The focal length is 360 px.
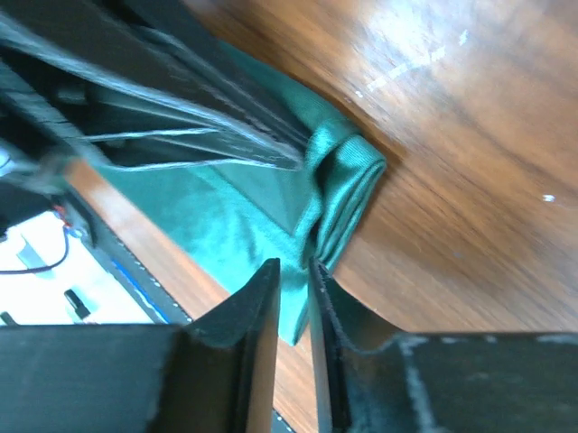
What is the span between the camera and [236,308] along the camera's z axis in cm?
8.9

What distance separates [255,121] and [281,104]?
0.02 m

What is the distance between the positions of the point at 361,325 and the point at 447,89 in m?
0.07

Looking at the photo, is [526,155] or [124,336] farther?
[526,155]

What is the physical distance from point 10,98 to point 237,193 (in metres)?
0.11

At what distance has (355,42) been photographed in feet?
0.38

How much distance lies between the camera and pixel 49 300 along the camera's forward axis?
45.12 inches

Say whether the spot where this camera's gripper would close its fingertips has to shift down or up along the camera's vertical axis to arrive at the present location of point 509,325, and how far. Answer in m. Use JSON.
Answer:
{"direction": "down", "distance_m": 0.021}

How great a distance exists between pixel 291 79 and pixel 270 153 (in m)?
0.03

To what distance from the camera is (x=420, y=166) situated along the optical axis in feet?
0.41

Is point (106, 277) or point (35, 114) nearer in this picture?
point (35, 114)

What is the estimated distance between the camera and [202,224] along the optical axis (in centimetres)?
23.7

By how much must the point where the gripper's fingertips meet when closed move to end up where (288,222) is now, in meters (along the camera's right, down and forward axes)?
(-0.002, -0.018, 0.026)

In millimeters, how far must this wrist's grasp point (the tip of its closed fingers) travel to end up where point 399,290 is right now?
51

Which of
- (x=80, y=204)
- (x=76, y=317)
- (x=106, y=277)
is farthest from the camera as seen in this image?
(x=76, y=317)

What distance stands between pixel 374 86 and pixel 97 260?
0.51 m

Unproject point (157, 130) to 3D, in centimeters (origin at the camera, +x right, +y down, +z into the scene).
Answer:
(-4.8, -3.2, 12.3)

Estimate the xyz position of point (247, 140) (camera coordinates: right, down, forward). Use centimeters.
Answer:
(-1.7, -3.0, 12.8)

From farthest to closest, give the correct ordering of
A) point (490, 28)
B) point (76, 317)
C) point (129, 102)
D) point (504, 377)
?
point (76, 317)
point (129, 102)
point (490, 28)
point (504, 377)

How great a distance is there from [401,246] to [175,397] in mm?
127

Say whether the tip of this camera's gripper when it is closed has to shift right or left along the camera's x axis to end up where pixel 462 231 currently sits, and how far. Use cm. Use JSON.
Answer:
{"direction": "right", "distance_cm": 6.1}

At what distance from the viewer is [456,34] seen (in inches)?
3.84

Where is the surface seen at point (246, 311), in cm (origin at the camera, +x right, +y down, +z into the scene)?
(-1.2, 2.2, 8.8)

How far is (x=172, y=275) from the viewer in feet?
1.15

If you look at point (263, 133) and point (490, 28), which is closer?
point (490, 28)

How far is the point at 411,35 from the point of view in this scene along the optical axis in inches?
4.13

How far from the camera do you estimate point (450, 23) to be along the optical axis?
9.7cm
